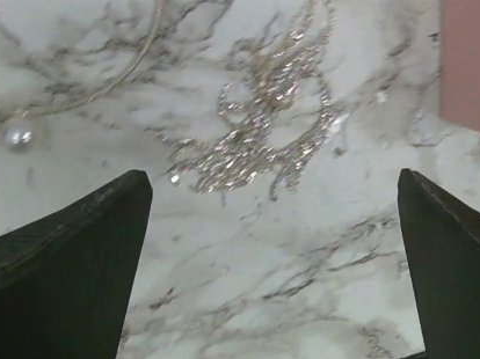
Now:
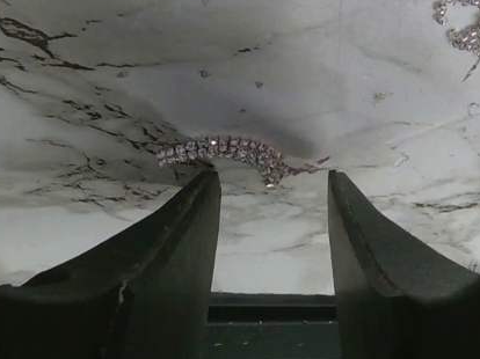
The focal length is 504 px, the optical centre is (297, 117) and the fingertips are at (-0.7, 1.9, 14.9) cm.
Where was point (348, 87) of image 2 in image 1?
[152, 241]
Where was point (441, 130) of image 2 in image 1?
[235, 241]
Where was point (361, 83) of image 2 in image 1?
[159, 236]
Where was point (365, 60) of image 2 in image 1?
[151, 222]
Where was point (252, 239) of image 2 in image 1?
out of view
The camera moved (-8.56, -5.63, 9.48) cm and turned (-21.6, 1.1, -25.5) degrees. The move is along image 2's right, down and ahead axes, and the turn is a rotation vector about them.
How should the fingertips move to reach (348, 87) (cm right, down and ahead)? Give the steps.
In image 1: (152, 241)
Lens distortion: small
With the camera's turn undone = (152, 241) rotated by (21.6, -1.1, 25.5) degrees = (144, -23)
Shift in x = 144 - 348 = -204 px
Pixels from centre = 144 - 297 = -153 px
Depth = (focal length * move right - pixels from centre * move ahead) / shift = (504 * (-8.56) - (-153) * 9.48) / (-204) = (-4314.24 - (-1450.44)) / (-204) = -2863.8 / (-204) = 14.0 cm
Right of the camera = (x - centre x) * depth / focal length = (348 - 297) * 14.0 / 504 = 1.4 cm
Down from the camera = (y - centre y) * depth / focal length = (87 - 117) * 14.0 / 504 = -0.8 cm
From the fingertips = (right, down, depth) - fingertips = (1.4, -0.8, 14.0) - (-0.7, 1.9, 14.9) = (2.1, -2.7, -0.9) cm
Between the fingers? no
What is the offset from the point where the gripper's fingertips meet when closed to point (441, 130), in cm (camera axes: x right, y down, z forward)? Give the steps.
In image 1: (235, 241)
Lens distortion: small
With the camera's turn undone = (235, 241) rotated by (21.6, -1.1, 25.5) degrees = (221, 14)
Shift in x = 221 - 441 = -220 px
Pixels from centre = 221 - 297 = -76 px
Depth = (focal length * move right - pixels from centre * move ahead) / shift = (504 * (-8.56) - (-76) * 9.48) / (-220) = (-4314.24 - (-720.48)) / (-220) = -3593.76 / (-220) = 16.3 cm
Right of the camera = (x - centre x) * depth / focal length = (441 - 297) * 16.3 / 504 = 4.7 cm
Down from the camera = (y - centre y) * depth / focal length = (130 - 117) * 16.3 / 504 = 0.4 cm
From the fingertips = (right, down, depth) - fingertips = (4.7, 0.4, 16.3) - (-0.7, 1.9, 14.9) = (5.4, -1.5, 1.4) cm
Between the fingers? no
